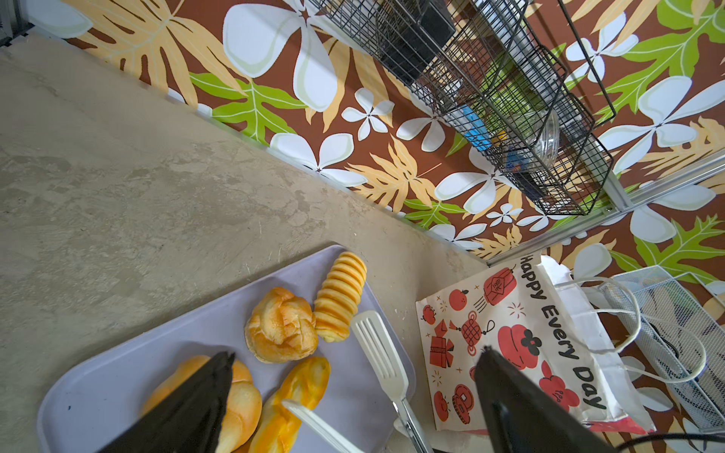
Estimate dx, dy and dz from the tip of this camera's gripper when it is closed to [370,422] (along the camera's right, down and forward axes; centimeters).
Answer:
(1.5, 21.6, 26.6)

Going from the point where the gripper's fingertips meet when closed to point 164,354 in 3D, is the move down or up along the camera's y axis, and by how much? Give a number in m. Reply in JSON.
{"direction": "down", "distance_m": 0.076}

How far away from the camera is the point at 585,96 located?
462mm

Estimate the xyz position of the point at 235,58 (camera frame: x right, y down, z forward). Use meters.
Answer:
(-0.196, -0.242, 0.398)

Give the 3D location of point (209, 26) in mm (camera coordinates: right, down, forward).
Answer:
(-218, -265, 365)

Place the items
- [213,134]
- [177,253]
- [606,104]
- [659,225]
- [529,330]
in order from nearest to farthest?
1. [177,253]
2. [529,330]
3. [213,134]
4. [606,104]
5. [659,225]

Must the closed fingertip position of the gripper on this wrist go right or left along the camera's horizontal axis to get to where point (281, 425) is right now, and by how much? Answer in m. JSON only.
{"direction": "left", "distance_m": 0.084}

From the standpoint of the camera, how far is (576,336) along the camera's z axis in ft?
1.026

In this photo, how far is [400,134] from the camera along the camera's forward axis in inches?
20.27

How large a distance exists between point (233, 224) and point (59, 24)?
0.354 m

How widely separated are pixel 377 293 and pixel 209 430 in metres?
0.423

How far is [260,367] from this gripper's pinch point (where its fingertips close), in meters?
0.271

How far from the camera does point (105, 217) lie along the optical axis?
0.284m

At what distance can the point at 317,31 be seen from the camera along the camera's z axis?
0.374m

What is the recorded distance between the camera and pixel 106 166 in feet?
1.011

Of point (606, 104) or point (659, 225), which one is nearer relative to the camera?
point (606, 104)

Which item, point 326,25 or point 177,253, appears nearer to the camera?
point 177,253

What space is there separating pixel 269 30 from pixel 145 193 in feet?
0.894

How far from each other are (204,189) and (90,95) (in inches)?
6.89

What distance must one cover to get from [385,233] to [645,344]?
0.568 meters

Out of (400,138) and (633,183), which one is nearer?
(400,138)

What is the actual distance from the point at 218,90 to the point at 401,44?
337 millimetres

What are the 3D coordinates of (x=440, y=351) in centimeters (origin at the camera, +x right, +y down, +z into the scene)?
(14.7, 22.2, 46.8)

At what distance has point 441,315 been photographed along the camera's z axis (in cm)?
49.0

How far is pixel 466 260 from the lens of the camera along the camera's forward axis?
798mm

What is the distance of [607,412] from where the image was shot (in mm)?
275

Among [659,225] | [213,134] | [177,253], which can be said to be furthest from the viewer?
[659,225]
